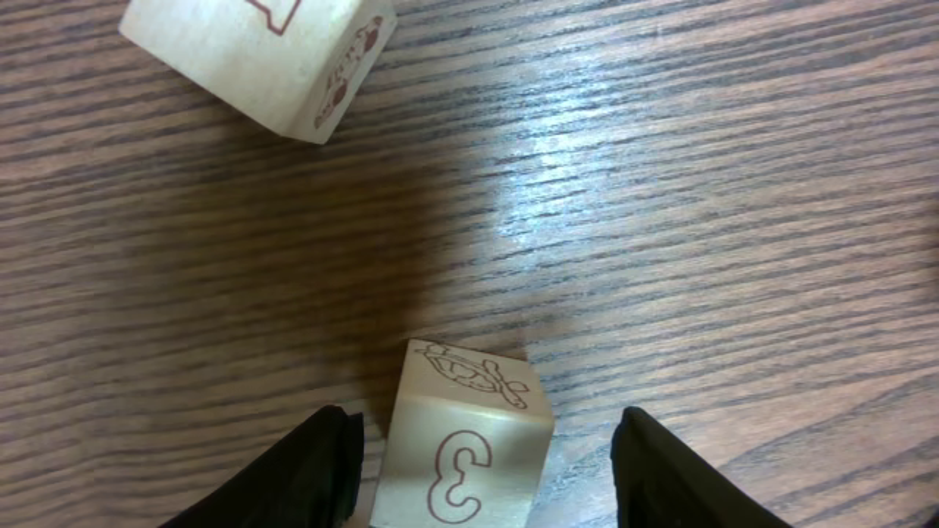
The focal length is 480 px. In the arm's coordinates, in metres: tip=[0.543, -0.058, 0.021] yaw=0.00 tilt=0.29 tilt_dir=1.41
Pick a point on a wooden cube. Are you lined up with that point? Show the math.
Wooden cube: at (471, 433)
Spot straight below the gripper: (466, 433)
Gap right in the image ≈ 0.000 m
Gap up in the image ≈ 0.004 m
Image right, in the arm's axes = (cos(yaw), sin(yaw)) = (cos(0.00), sin(0.00)) = (1.000, 0.000)
Image up, in the arm's axes = (-sin(yaw), cos(yaw)) = (0.000, 1.000)
Move = gap right · image right + gap up · image up = 0.000 · (1.000, 0.000) + 0.004 · (0.000, 1.000) = (0.000, 0.004) m
Target = tip + move = (0.543, -0.058) + (0.000, 0.004) = (0.543, -0.054) m
Distance to move = √(0.000² + 0.004²) = 0.004 m
Lined up (within 0.02 m)? 0.004 < 0.02, so yes
